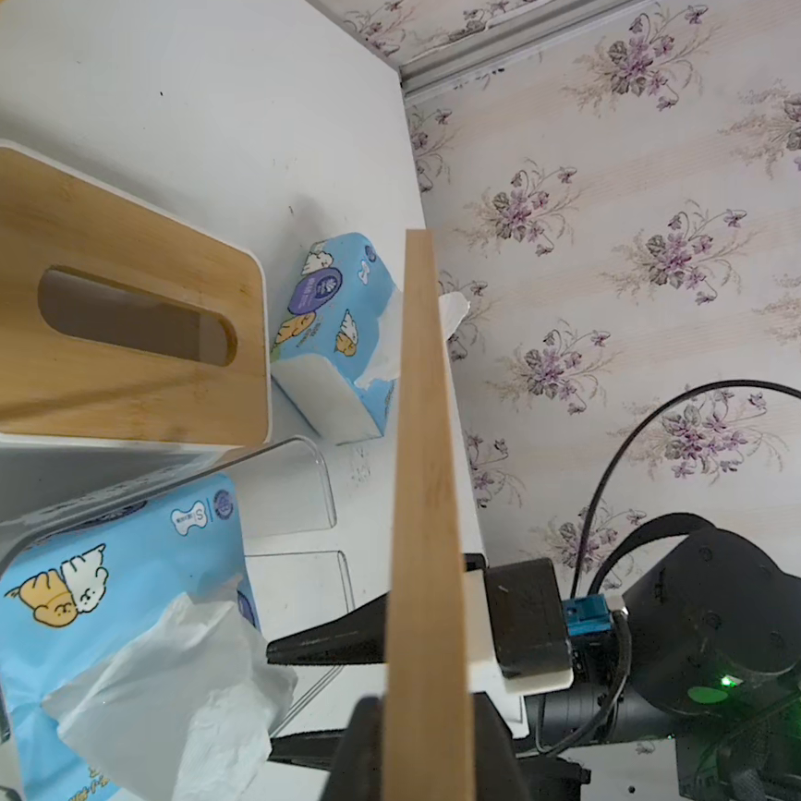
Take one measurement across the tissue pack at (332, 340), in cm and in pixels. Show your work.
Physical size ~ 16.0 cm
Edge pixels: (332, 441), (334, 237)
Apparent size = sqrt((334 - 332)**2 + (441 - 237)**2) = 204 px
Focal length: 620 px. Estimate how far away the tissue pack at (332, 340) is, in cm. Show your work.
Distance = focal length * physical size / apparent size = 620 * 16.0 / 204 = 48.6 cm
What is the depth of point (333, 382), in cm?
46.5
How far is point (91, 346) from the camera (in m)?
0.282
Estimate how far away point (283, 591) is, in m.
0.453
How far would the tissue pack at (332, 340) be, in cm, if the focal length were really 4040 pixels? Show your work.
Distance = focal length * physical size / apparent size = 4040 * 16.0 / 204 = 316.9 cm
